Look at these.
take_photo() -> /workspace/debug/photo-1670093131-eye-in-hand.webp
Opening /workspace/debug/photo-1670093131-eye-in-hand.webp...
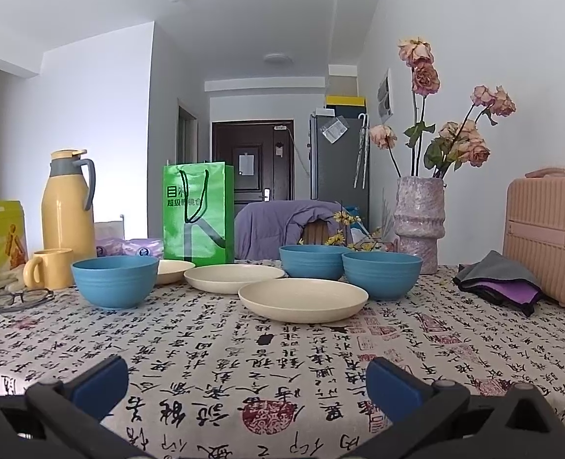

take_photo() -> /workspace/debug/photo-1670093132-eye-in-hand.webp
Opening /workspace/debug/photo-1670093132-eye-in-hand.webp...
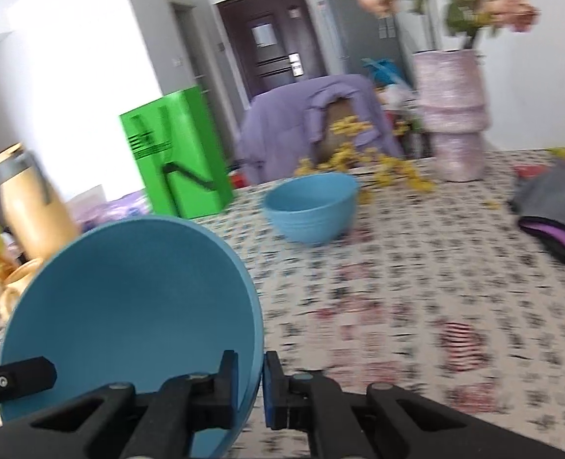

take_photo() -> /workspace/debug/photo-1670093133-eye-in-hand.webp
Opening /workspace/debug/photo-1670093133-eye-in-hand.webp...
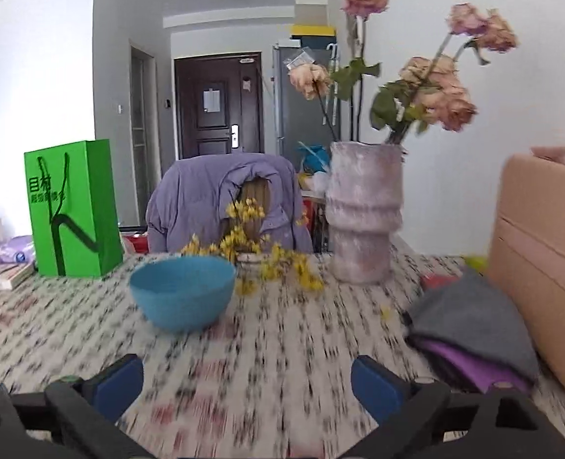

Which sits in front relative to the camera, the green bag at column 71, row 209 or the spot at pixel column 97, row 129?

The green bag at column 71, row 209

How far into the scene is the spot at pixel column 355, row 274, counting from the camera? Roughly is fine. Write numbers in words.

Six hundred thirty-eight millimetres

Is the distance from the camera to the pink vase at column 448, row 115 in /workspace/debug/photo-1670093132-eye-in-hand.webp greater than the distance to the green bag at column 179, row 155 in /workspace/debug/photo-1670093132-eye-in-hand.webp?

Nope

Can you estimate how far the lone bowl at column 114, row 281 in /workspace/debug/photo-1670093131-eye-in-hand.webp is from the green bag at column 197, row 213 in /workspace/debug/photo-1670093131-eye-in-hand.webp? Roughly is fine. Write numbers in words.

Four hundred sixty-nine millimetres

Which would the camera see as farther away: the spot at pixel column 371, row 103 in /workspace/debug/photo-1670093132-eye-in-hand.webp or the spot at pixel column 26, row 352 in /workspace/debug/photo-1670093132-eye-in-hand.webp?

The spot at pixel column 371, row 103 in /workspace/debug/photo-1670093132-eye-in-hand.webp

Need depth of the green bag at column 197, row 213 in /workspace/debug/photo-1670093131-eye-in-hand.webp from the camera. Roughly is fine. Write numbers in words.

Nine hundred fifty-one millimetres

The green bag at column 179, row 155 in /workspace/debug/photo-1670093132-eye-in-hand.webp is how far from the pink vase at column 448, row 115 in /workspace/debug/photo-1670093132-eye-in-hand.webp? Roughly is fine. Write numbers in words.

Five hundred forty-one millimetres

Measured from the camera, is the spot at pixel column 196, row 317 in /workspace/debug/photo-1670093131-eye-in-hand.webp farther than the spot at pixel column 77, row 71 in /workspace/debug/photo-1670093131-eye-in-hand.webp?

Nope

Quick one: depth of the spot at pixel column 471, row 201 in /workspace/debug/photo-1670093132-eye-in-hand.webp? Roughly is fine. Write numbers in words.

Five hundred fifty-nine millimetres

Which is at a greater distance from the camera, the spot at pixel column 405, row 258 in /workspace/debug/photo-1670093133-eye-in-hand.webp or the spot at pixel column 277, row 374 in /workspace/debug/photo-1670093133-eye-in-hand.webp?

The spot at pixel column 405, row 258 in /workspace/debug/photo-1670093133-eye-in-hand.webp

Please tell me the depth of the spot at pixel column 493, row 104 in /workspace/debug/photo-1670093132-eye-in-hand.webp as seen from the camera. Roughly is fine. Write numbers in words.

One thousand one hundred eighty-six millimetres

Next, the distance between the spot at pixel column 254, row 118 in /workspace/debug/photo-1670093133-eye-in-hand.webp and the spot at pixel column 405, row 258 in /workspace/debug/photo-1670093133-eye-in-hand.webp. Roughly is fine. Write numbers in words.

Four thousand five hundred thirty-seven millimetres

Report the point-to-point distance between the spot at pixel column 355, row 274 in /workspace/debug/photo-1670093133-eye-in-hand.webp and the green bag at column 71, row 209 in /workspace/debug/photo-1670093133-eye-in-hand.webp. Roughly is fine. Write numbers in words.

Five hundred sixty-four millimetres

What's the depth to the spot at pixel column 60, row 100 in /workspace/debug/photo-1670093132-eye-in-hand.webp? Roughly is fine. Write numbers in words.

Two thousand nine hundred thirty-seven millimetres

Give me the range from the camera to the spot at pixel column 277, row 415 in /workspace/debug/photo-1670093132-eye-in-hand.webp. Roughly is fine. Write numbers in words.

Eighty-seven millimetres

